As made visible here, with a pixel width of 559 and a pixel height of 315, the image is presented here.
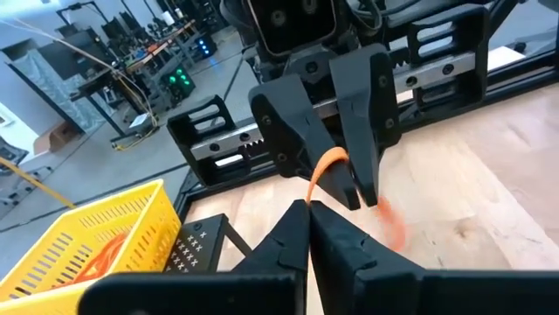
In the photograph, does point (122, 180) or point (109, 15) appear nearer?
point (122, 180)

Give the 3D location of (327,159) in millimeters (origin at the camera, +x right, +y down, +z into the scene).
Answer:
(17, 0, 108)

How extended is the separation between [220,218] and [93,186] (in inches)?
148.83

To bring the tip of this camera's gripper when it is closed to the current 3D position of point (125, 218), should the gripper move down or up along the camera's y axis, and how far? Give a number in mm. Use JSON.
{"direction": "down", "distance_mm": 45}

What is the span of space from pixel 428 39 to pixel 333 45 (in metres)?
0.05

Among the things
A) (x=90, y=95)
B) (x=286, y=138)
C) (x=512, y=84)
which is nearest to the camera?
(x=286, y=138)

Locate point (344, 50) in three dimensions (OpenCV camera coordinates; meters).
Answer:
(0.037, -0.066, 0.168)

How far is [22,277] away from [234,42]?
5882mm

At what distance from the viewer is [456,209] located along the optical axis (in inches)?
13.99

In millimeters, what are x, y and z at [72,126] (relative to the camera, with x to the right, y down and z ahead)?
(-3902, -634, 5211)

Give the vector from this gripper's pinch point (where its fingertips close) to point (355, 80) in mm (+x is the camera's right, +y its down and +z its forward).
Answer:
(24, -57, 22)

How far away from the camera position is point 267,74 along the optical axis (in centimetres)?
17.1

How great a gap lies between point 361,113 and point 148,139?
4164mm

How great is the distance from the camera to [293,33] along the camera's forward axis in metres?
0.16

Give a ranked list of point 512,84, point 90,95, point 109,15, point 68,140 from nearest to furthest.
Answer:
point 512,84
point 90,95
point 109,15
point 68,140

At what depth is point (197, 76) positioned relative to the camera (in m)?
5.17

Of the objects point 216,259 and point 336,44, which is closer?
point 336,44

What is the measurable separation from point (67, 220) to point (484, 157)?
0.54 m

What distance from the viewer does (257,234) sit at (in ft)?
1.55

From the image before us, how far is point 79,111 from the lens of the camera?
15.898 feet

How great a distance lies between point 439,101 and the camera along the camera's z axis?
0.17 metres

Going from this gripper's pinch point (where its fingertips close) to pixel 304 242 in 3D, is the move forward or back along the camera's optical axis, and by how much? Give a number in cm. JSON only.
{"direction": "back", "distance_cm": 3.8}

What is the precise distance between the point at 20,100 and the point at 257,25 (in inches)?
248.31

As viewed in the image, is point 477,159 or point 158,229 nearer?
point 158,229

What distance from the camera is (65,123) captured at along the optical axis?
516.8 centimetres

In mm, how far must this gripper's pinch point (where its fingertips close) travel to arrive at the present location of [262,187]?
457

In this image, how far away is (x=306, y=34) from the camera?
165 millimetres
